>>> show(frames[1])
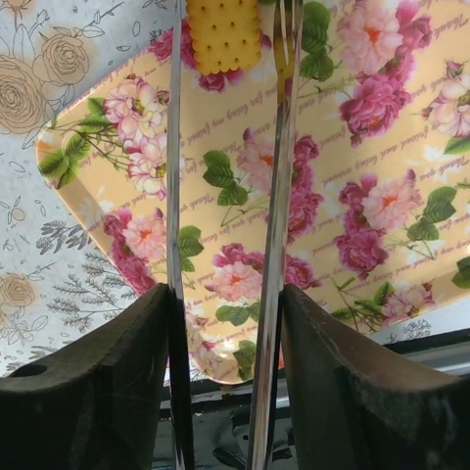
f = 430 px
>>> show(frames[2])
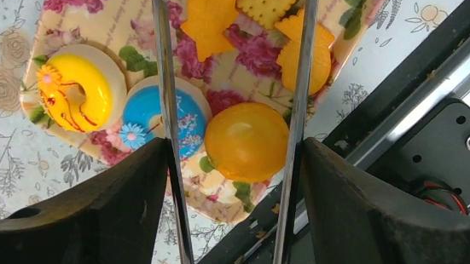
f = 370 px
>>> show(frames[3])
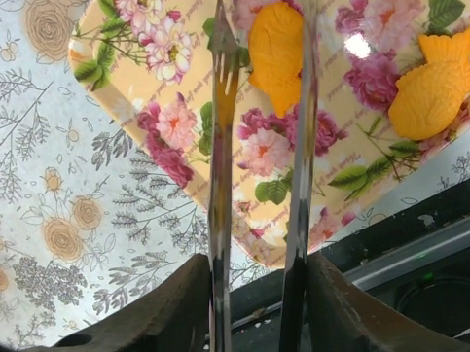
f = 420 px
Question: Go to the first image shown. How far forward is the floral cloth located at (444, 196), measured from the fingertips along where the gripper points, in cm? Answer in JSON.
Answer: {"estimate_cm": 9.2}

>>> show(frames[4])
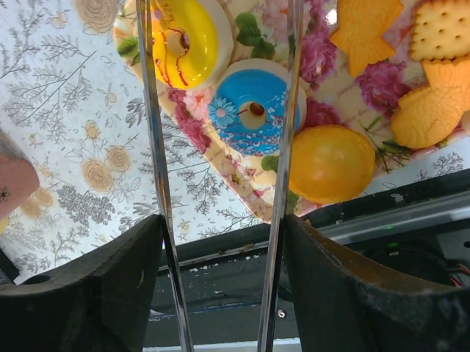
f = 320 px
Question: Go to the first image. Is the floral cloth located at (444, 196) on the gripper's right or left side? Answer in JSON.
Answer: {"estimate": "right"}

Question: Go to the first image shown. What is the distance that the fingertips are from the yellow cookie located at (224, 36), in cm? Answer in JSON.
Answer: {"estimate_cm": 12.9}

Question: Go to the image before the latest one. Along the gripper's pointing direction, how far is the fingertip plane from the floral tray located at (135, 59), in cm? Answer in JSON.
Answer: {"estimate_cm": 17.7}

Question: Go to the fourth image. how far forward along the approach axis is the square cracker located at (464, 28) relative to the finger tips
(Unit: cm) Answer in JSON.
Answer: {"estimate_cm": 9.5}

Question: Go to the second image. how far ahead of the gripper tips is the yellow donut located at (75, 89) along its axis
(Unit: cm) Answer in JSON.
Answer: {"estimate_cm": 10.0}

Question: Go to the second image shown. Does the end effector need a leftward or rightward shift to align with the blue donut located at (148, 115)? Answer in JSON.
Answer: {"estimate": "left"}

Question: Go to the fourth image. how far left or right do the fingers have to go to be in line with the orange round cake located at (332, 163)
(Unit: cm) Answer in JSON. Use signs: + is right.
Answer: {"right_cm": 7.3}

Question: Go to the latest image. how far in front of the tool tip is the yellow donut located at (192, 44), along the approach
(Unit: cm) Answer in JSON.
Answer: {"estimate_cm": 12.3}

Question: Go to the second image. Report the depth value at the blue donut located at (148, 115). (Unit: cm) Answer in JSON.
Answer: {"estimate_cm": 26.3}

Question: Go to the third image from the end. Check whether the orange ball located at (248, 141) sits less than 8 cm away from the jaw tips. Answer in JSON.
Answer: {"estimate": false}

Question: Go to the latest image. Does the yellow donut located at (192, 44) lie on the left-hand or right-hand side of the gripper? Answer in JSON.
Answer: {"estimate": "left"}

